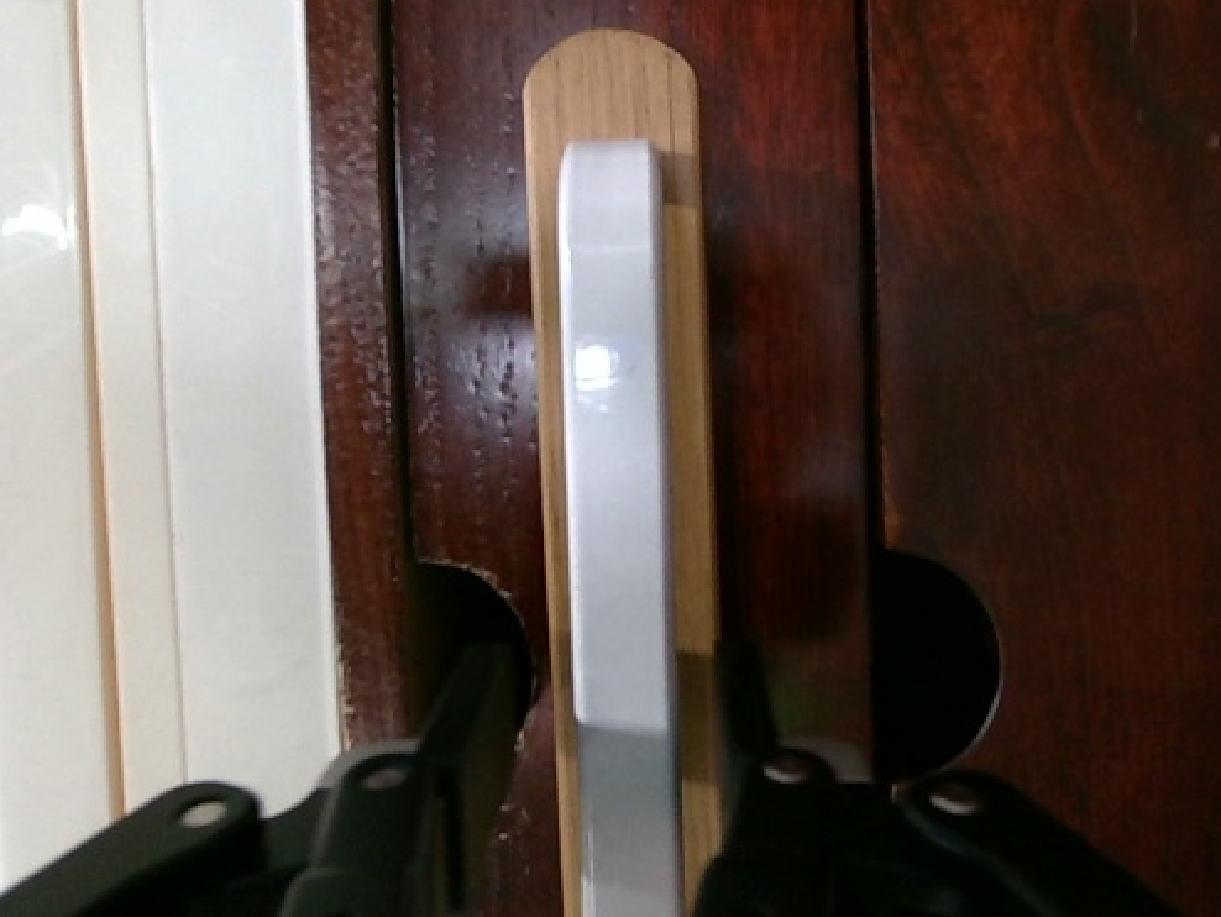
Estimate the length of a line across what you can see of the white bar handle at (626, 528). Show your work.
Physical size ≈ 1.4 cm
Endpoints: (566, 530), (667, 527)
Apparent size = sqrt((667 - 566)^2 + (530 - 527)^2) = 101 px
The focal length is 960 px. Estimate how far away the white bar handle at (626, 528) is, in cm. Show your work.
Depth = focal length * physical size / apparent size = 960 * 1.4 / 101 = 13.3 cm
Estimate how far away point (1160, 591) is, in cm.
16.4
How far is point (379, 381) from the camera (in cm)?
16.5
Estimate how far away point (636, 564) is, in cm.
13.4
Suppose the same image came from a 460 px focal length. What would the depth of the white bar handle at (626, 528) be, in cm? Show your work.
Depth = focal length * physical size / apparent size = 460 * 1.4 / 101 = 6.4 cm
